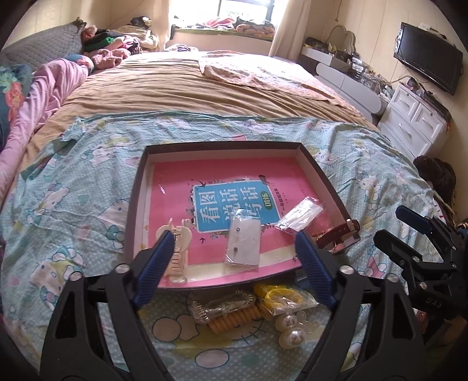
Query: To look directly at the brown-strap watch, should a person facing the camera head-on turn left or right?
Result: left
Query: If a crop box centered on the brown-strap watch were slid until it was centered on the bagged earring card at x=244, y=243, would it slide right or left?
Result: left
